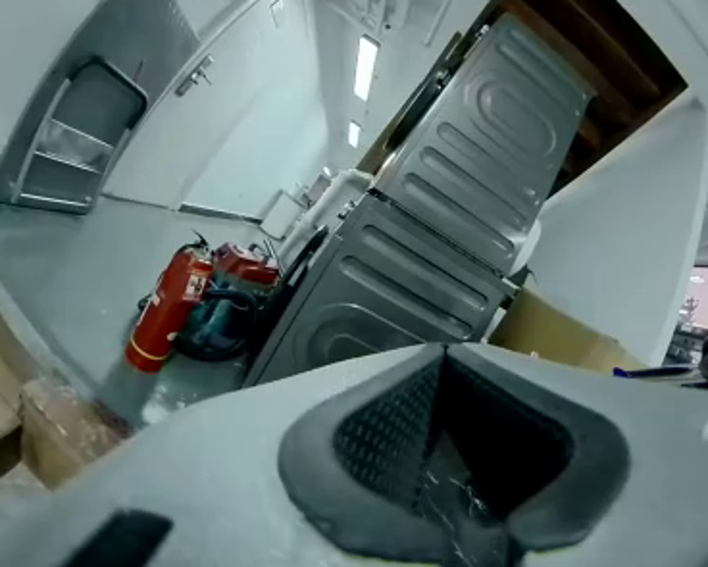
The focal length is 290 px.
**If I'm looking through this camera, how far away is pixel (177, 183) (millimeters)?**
Looks like 2352mm.

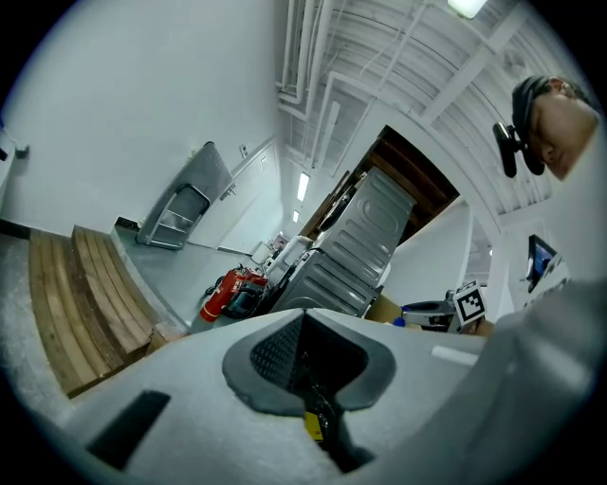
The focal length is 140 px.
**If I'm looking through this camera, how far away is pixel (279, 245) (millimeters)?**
Looks like 5104mm.

